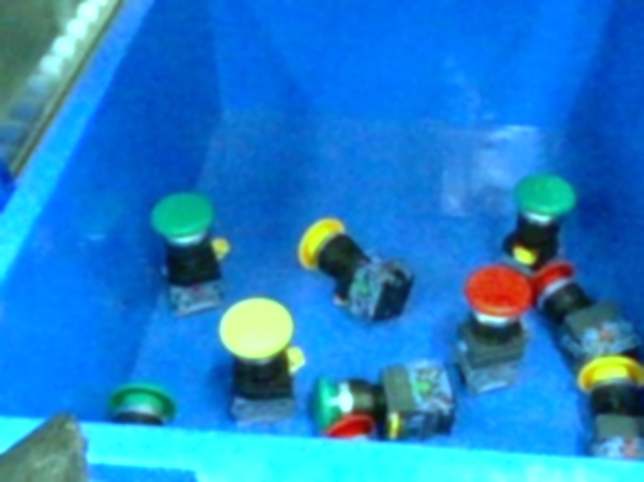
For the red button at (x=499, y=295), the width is 3.9 centimetres.
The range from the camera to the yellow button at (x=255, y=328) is 48.8 centimetres.
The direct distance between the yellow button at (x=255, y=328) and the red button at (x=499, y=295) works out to 14.2 centimetres.
